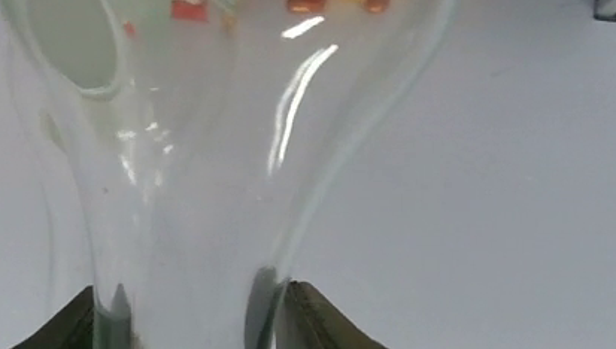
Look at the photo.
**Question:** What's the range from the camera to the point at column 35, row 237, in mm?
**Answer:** Approx. 447 mm.

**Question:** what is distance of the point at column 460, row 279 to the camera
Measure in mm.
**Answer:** Approx. 444 mm.

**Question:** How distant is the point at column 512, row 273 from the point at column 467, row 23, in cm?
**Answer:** Approx. 17.1 cm.

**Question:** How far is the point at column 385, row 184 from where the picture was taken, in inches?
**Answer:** Approx. 17.8 in.

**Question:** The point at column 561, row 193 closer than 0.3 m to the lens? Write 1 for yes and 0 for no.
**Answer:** 0

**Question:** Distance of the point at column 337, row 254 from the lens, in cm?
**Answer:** Approx. 44.6 cm.

